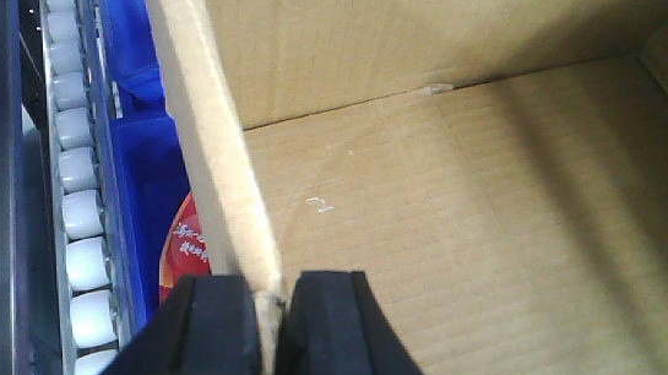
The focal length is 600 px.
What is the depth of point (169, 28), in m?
0.13
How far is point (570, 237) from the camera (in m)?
0.33
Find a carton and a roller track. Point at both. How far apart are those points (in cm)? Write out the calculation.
Carton: at (435, 55), depth ≈ 34.1 cm
Roller track: at (80, 228), depth ≈ 43.0 cm
Offset in the image plane ≈ 25.2 cm
Depth offset = 43.0 − 34.1 = 8.9 cm
Straight-line distance = √(offset in the image plane² + depth offset²) = √(25.2² + 8.9²) = 26.7 cm
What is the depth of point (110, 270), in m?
0.41
